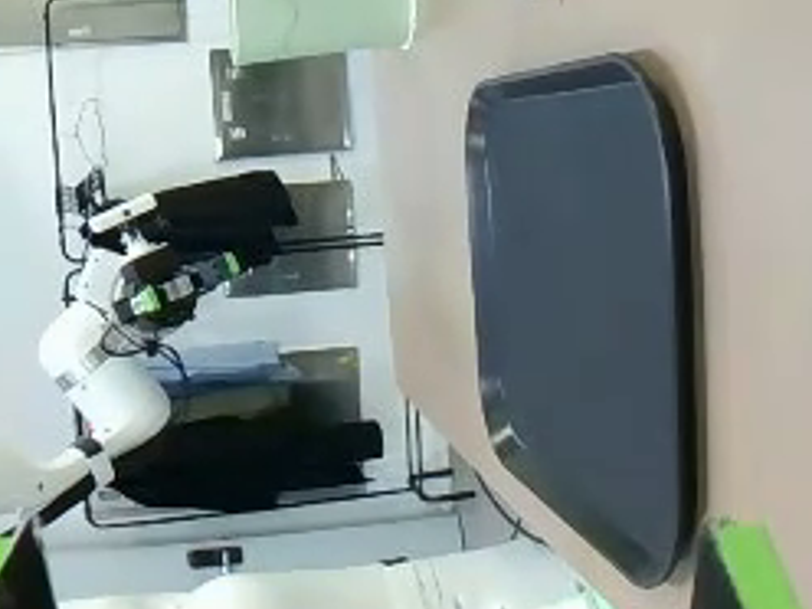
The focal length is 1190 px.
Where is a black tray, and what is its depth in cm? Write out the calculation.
Pixel: (581, 191)
Edges: (574, 62), (601, 552)
Apparent size = sqrt((601 - 574)^2 + (552 - 62)^2) = 491 px
Physical size: about 26.6 cm
Depth = focal length * physical size / apparent size = 1190 * 26.6 / 491 = 64.5 cm
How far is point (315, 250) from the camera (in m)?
4.423
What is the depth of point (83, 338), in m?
1.306
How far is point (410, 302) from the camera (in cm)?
115.6
